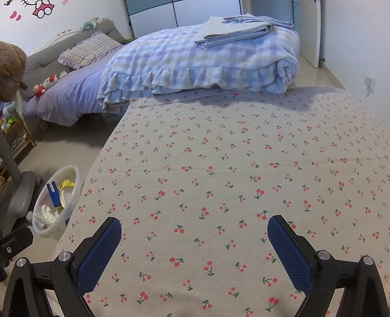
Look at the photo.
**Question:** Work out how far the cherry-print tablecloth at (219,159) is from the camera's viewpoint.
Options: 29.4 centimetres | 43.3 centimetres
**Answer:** 29.4 centimetres

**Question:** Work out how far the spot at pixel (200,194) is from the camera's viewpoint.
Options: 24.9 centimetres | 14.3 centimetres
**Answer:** 24.9 centimetres

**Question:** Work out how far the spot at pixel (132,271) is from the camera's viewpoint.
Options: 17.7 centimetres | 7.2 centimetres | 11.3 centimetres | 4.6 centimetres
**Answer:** 17.7 centimetres

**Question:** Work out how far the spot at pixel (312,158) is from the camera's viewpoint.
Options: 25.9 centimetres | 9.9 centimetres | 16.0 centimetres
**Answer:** 25.9 centimetres

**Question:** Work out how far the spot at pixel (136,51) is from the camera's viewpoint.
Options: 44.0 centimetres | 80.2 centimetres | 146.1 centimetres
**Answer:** 44.0 centimetres

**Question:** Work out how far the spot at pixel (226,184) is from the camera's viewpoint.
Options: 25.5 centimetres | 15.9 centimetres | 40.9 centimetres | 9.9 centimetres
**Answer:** 25.5 centimetres

